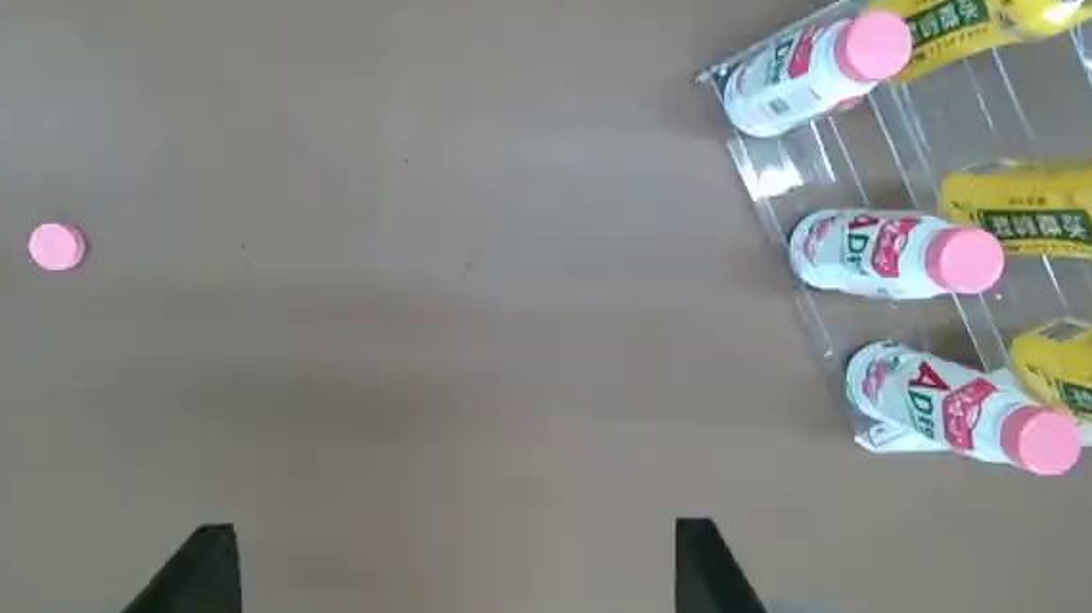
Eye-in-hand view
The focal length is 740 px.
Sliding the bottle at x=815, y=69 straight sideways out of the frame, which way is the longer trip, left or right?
Left

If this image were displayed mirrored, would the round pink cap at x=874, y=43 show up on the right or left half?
Left

